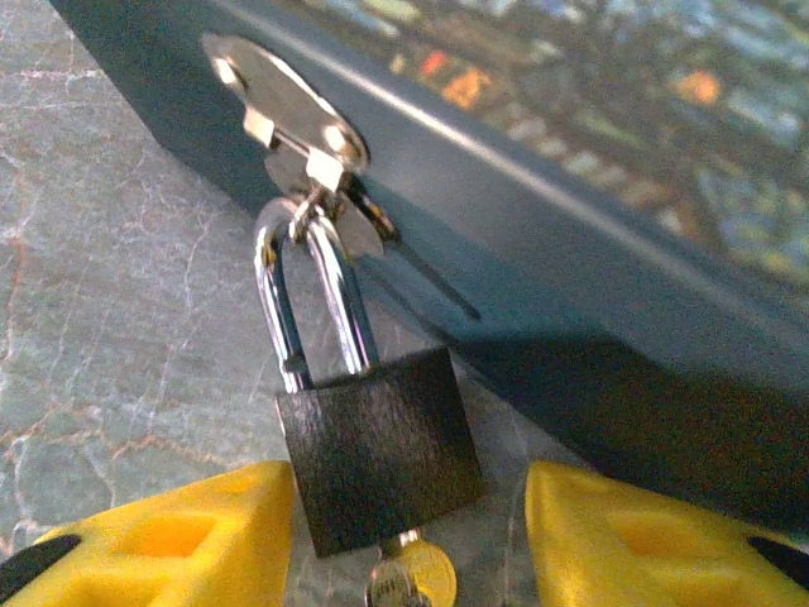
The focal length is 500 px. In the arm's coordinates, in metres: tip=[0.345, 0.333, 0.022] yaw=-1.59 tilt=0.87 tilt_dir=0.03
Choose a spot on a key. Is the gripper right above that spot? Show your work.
Key: at (410, 581)
Going straight down, the gripper lands at: (411, 485)
Offset right in the image ≈ -0.001 m
Offset up in the image ≈ -0.016 m
Image right, in the arm's axes = (cos(yaw), sin(yaw)) = (cos(-1.59), sin(-1.59)) = (-0.019, -1.000)
Image up, in the arm's axes = (-sin(yaw), cos(yaw)) = (1.000, -0.019)
Move = offset right · image right + offset up · image up = -0.001 · (-0.019, -1.000) + (-0.016) · (1.000, -0.019) = (-0.016, 0.001) m
New position = tip + move = (0.345, 0.333) + (-0.016, 0.001) = (0.329, 0.334) m
Distance to move = √((-0.016)² + 0.001²) = 0.016 m
Lined up (within 0.02 m)? 0.016 < 0.02, so yes
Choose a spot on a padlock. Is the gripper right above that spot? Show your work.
Padlock: at (379, 450)
Going straight down, the gripper lands at: (411, 485)
Offset right in the image ≈ -0.004 m
Offset up in the image ≈ 0.004 m
Image right, in the arm's axes = (cos(yaw), sin(yaw)) = (cos(-1.59), sin(-1.59)) = (-0.019, -1.000)
Image up, in the arm's axes = (-sin(yaw), cos(yaw)) = (1.000, -0.019)
Move = offset right · image right + offset up · image up = -0.004 · (-0.019, -1.000) + 0.004 · (1.000, -0.019) = (0.004, 0.004) m
New position = tip + move = (0.345, 0.333) + (0.004, 0.004) = (0.349, 0.337) m
Distance to move = √(0.004² + 0.004²) = 0.006 m
Lined up (within 0.02 m)? 0.006 < 0.02, so yes
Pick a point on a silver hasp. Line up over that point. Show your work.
Silver hasp: at (285, 108)
Going straight down, the gripper lands at: (411, 485)
Offset right in the image ≈ -0.013 m
Offset up in the image ≈ 0.040 m
Image right, in the arm's axes = (cos(yaw), sin(yaw)) = (cos(-1.59), sin(-1.59)) = (-0.019, -1.000)
Image up, in the arm's axes = (-sin(yaw), cos(yaw)) = (1.000, -0.019)
Move = offset right · image right + offset up · image up = -0.013 · (-0.019, -1.000) + 0.040 · (1.000, -0.019) = (0.040, 0.012) m
New position = tip + move = (0.345, 0.333) + (0.040, 0.012) = (0.385, 0.345) m
Distance to move = √(0.040² + 0.012²) = 0.042 m
Lined up already (within 0.02 m)? 0.042 ≥ 0.02, so no
